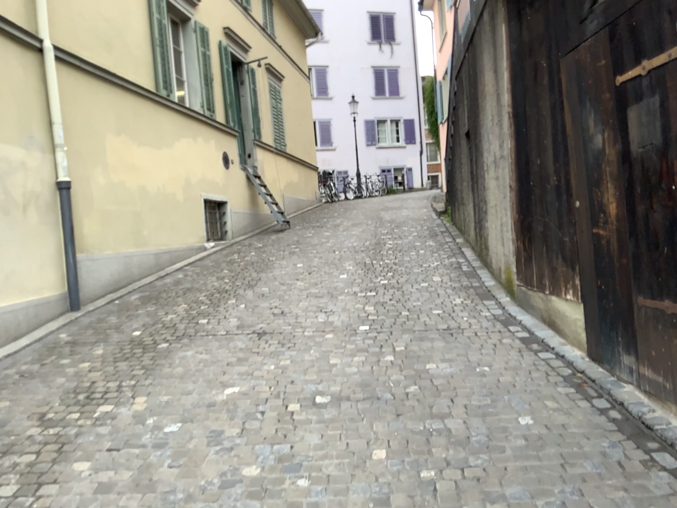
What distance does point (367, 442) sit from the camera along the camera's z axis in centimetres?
297

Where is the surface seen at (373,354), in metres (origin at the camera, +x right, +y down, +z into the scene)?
(0.26, 0.77, 4.27)

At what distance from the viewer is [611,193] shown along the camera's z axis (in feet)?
11.2

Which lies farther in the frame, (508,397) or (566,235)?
(566,235)

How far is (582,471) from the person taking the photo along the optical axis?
8.61ft

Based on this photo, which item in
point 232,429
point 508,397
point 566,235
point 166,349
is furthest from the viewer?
point 166,349

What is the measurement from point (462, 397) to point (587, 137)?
73.3 inches

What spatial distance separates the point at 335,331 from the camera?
4.93 metres

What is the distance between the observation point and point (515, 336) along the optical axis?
452cm

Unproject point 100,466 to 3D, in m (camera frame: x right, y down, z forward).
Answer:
(-1.21, 1.08, 2.84)

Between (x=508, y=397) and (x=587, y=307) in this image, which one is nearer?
(x=508, y=397)

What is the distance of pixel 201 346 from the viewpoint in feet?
15.4

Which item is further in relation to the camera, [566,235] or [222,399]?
[566,235]

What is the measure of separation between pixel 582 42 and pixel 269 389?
3044 mm

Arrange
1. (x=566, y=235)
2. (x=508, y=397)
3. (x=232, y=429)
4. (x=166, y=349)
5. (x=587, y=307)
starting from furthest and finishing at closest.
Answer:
1. (x=166, y=349)
2. (x=566, y=235)
3. (x=587, y=307)
4. (x=508, y=397)
5. (x=232, y=429)

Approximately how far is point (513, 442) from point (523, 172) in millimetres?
2717

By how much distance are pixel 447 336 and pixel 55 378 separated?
309cm

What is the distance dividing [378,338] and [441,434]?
1.64 m

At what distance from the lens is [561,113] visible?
13.2 ft

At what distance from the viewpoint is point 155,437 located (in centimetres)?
313

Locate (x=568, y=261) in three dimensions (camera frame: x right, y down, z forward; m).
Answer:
(1.69, 0.06, 4.12)

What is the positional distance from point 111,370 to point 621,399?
356 cm

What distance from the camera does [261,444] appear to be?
301cm
